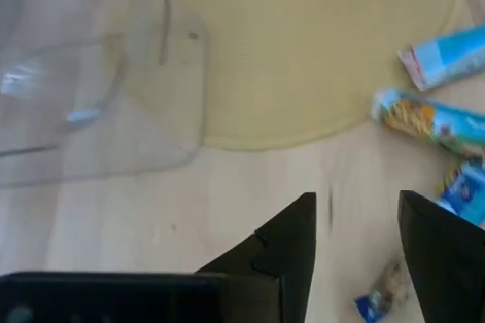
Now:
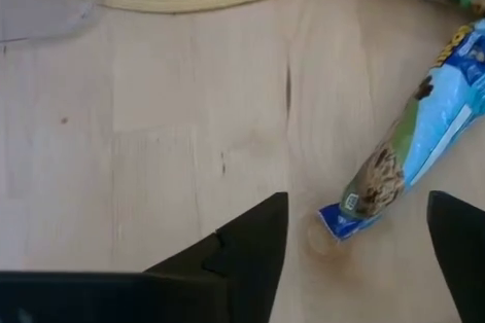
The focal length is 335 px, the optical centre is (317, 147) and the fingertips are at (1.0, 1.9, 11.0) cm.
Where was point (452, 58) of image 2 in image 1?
[446, 193]
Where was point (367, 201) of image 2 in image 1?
[387, 301]
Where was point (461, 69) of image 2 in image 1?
[452, 202]
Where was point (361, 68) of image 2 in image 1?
[384, 195]
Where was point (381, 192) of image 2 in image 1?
[396, 294]
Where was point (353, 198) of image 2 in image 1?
[377, 295]
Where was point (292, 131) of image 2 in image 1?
[334, 240]
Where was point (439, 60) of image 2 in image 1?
[438, 193]
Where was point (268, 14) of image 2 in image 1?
[315, 153]
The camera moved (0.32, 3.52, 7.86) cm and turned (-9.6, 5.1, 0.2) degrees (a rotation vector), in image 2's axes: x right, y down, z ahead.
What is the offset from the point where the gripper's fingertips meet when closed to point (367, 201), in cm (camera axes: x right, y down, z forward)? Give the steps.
Match in image 1: (387, 301)
Lens distortion: small
With the camera's turn undone = (387, 301) rotated by (9.6, -5.1, -0.2) degrees = (354, 236)
Parallax in y = 236 − 201 = 35 px
Pixels from centre = 236 − 147 = 89 px
Depth = (focal length × move down − pixels from centre × move ahead) / parallax = (335 × 3.52 − 89 × 7.86) / 35 = (1179.2 − 699.54) / 35 = 479.66 / 35 = 13.7 cm
Right of the camera = (x − centre x) × depth / focal length = (367 − 317) × 13.7 / 335 = 2.0 cm
Down from the camera = (y − centre y) × depth / focal length = (201 − 147) × 13.7 / 335 = 2.2 cm
From the fingertips = (right, down, depth) − fingertips = (2.0, 2.2, 13.7) − (1.0, 1.9, 11.0) = (1.0, 0.3, 2.7) cm
Would the fingertips close on that exact spot? no
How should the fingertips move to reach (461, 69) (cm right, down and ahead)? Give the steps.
Match in image 1: (452, 202)
Lens distortion: small
With the camera's turn undone = (452, 202) rotated by (9.6, -5.1, -0.2) degrees = (417, 144)
Parallax in y = 144 − 69 = 75 px
Pixels from centre = 144 − 147 = -3 px
Depth = (focal length × move down − pixels from centre × move ahead) / parallax = (335 × 3.52 − (-3) × 7.86) / 75 = (1179.2 − (-23.58)) / 75 = 1202.78 / 75 = 16.0 cm
Right of the camera = (x − centre x) × depth / focal length = (461 − 317) × 16.0 / 335 = 6.9 cm
Down from the camera = (y − centre y) × depth / focal length = (69 − 147) × 16.0 / 335 = -3.7 cm
From the fingertips = (right, down, depth) − fingertips = (6.9, -3.7, 16.0) − (1.0, 1.9, 11.0) = (5.9, -5.6, 5.0) cm
Would the fingertips close on that exact spot? no
